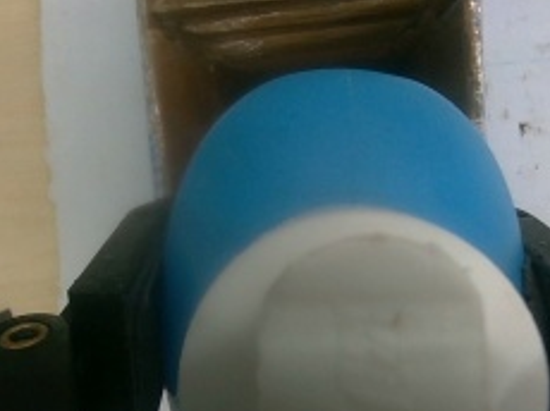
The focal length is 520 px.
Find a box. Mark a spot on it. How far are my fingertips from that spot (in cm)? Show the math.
Where the fingertips would meet: at (317, 233), depth ≈ 11.4 cm
Box: at (273, 13), depth ≈ 19.0 cm
Forward = object depth - fingertip depth = 19.0 - 11.4 = 7.6 cm
Right of the fingertips ≈ -1.0 cm
Down from the fingertips ≈ -7.5 cm
Total distance = √(forward² + right² + down²) = √(7.6² + (-1.0)² + (-7.5)²) = 10.7 cm
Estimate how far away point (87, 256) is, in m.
0.36
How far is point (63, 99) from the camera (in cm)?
35.3
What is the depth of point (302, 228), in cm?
6.9
